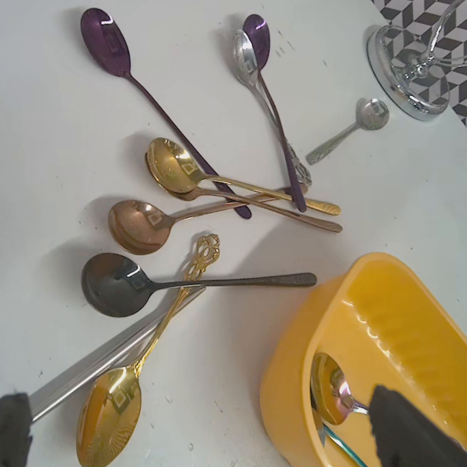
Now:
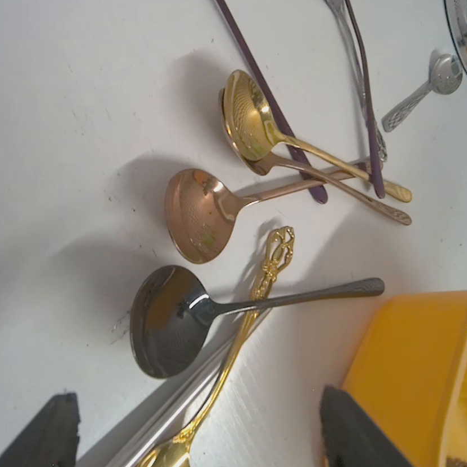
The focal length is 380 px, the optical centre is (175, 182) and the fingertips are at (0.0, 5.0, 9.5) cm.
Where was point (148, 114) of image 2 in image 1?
[105, 173]
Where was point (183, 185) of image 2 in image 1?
[123, 208]
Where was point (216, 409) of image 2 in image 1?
[157, 351]
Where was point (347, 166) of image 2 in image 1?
[269, 192]
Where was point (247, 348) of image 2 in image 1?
[185, 316]
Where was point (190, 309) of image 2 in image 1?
[126, 277]
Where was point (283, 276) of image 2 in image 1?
[215, 268]
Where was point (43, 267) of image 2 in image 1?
[35, 261]
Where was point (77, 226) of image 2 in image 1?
[58, 239]
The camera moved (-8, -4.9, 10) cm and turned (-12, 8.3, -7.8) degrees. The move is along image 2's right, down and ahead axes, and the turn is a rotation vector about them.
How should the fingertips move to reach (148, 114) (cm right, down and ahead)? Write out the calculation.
Same point in image 1: (105, 173)
Lens distortion: small
Corrected for the turn = (105, 173) rotated by (12, -8.3, 7.8) degrees = (51, 76)
Disparity in x = 51 − 148 = -97 px
Pixels from centre = 51 − 175 = -124 px
Depth = (focal length × move right − pixels from centre × move ahead) / disparity = (380 × (-8) − (-124) × 10) / (-97) = (-3040 − (-1240)) / (-97) = -1800 / (-97) = 18.6 cm
Right of the camera ≈ -1.3 cm
Down from the camera ≈ -3.1 cm
From the fingertips = (right, down, depth) − fingertips = (-1.3, -3.1, 18.6) − (0.0, 5.0, 9.5) = (-1.3, -8.1, 9.1) cm
Between the fingers? no
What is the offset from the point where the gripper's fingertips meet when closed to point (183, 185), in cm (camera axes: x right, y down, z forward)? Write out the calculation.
Same point in image 1: (123, 208)
Lens distortion: small
Corrected for the turn = (123, 208) rotated by (12, -8.3, 7.8) degrees = (67, 116)
Disparity in x = 67 − 183 = -116 px
Pixels from centre = 67 − 175 = -108 px
Depth = (focal length × move right − pixels from centre × move ahead) / disparity = (380 × (-8) − (-108) × 10) / (-116) = (-3040 − (-1080)) / (-116) = -1960 / (-116) = 16.9 cm
Right of the camera = (x − centre x) × depth / focal length = (183 − 175) × 16.9 / 380 = 0.4 cm
Down from the camera = (y − centre y) × depth / focal length = (185 − 182) × 16.9 / 380 = 0.1 cm
From the fingertips = (right, down, depth) − fingertips = (0.4, 0.1, 16.9) − (0.0, 5.0, 9.5) = (0.4, -4.9, 7.4) cm
Between the fingers? no
